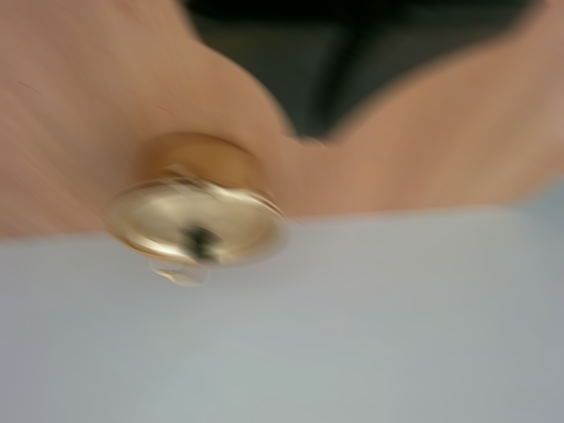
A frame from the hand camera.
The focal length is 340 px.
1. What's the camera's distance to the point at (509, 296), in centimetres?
It's roughly 43.6 cm from the lens.
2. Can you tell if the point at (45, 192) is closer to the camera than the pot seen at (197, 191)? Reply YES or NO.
NO
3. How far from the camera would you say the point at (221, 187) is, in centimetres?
The camera is 28.5 cm from the point at (221, 187).
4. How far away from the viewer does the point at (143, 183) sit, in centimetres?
Roughly 31.7 cm from the viewpoint.
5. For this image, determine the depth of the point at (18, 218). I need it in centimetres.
Estimated at 45.9 cm.
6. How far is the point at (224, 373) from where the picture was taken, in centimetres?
About 41.3 cm from the camera.
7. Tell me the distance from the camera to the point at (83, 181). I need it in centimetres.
39.4 cm.
